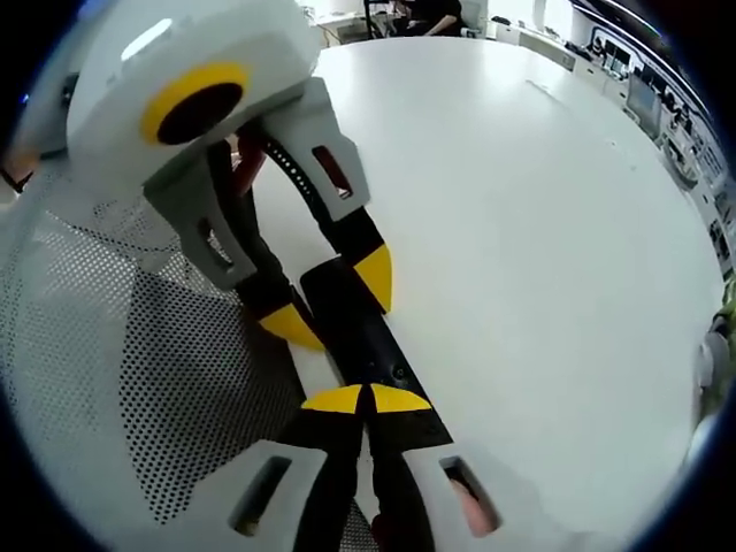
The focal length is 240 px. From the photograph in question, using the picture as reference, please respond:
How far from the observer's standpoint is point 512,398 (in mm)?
126

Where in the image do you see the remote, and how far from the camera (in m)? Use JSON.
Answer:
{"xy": [368, 344], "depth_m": 0.152}

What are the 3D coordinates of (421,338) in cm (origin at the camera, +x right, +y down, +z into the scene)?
(3.7, 4.1, 15.3)

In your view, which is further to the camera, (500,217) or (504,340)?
(500,217)

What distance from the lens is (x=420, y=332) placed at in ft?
0.508

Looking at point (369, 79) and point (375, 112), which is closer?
point (375, 112)

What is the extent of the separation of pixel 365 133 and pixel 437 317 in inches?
8.65

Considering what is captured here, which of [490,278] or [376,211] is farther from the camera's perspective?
[376,211]

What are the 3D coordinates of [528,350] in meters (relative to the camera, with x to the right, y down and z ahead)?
(0.114, 0.052, 0.137)

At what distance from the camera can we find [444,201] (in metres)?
0.194

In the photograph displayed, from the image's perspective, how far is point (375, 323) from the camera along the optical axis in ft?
0.516

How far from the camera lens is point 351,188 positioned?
0.111m

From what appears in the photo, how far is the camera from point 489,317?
151 millimetres

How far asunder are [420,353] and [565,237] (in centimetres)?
17.2

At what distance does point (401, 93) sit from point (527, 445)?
0.437 m

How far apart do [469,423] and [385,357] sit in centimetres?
7.4

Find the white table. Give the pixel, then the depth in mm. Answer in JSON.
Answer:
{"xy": [553, 230], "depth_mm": 169}

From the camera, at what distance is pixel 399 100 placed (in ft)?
0.911

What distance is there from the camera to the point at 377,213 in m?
0.197
